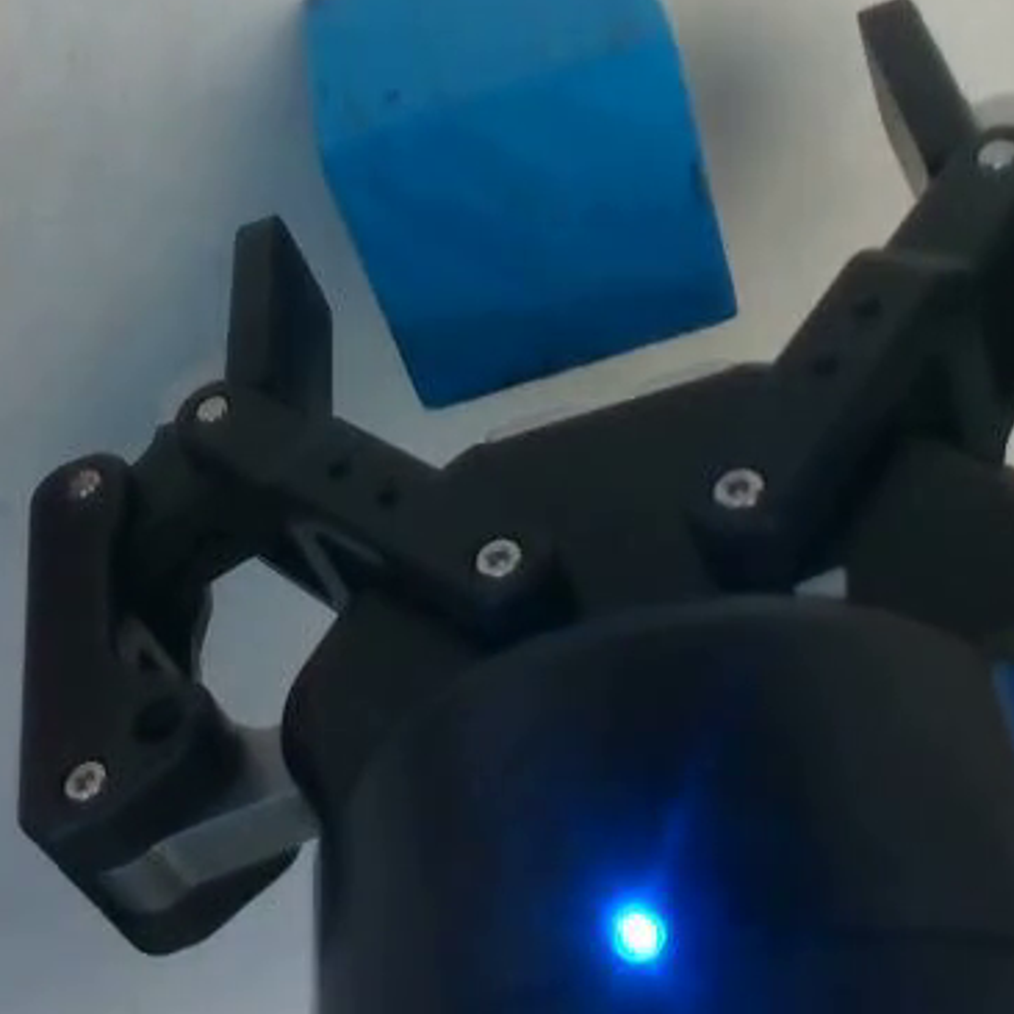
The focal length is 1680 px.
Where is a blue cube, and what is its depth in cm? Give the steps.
Pixel: (500, 92)
Opposite edges: (342, 211), (689, 95)
Size in the image = sqrt((689 - 342)^2 + (211 - 95)^2) = 366 px
Physical size ≈ 4.8 cm
Distance = focal length * physical size / size in the image = 1680 * 4.8 / 366 = 22.0 cm
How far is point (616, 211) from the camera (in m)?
0.229
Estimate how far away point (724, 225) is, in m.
0.293
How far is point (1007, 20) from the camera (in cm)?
27.2
